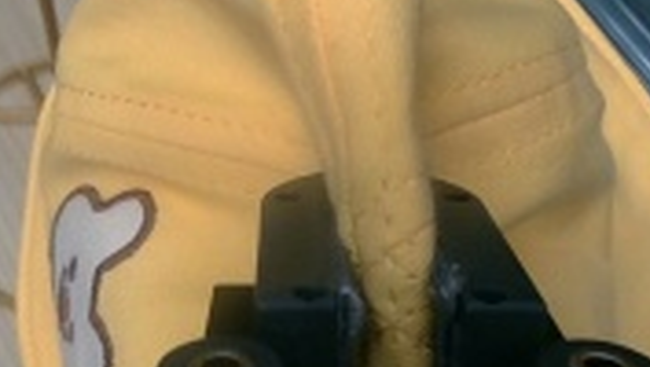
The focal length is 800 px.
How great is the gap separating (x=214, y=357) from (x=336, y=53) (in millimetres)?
36

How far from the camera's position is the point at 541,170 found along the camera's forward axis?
14.3cm

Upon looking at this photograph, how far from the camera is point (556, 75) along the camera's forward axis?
14.3 cm

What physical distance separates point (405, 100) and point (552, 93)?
0.200 ft

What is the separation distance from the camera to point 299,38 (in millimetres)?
91

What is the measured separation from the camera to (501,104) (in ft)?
0.446

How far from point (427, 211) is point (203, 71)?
5.2 cm

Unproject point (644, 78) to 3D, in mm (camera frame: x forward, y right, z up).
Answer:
(1305, 509, 166)

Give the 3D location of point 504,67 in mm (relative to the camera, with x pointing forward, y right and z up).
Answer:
(135, 30, 19)

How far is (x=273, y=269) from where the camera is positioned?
84 millimetres

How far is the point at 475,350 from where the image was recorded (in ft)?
0.257

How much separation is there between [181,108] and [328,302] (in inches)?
2.41

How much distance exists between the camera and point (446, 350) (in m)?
0.081

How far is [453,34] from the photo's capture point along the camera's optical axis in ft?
0.420

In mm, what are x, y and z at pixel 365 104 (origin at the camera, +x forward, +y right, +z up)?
(89, 4, 9)

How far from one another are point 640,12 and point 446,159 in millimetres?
1367

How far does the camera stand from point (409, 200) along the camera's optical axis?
0.090m
